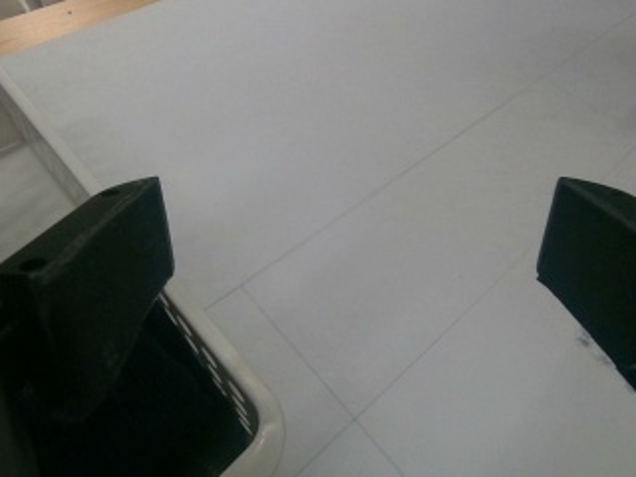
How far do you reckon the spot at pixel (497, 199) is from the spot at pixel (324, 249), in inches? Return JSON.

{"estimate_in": 4.8}

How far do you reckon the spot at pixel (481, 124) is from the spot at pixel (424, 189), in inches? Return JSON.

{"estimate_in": 3.4}

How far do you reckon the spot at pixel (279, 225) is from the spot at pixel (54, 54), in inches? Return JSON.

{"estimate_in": 10.2}

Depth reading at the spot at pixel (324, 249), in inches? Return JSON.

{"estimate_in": 10.0}

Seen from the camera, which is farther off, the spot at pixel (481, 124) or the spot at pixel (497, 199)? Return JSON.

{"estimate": "spot at pixel (481, 124)"}

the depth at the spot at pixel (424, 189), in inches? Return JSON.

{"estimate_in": 11.2}

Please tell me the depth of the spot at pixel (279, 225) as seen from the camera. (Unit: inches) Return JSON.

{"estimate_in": 10.3}

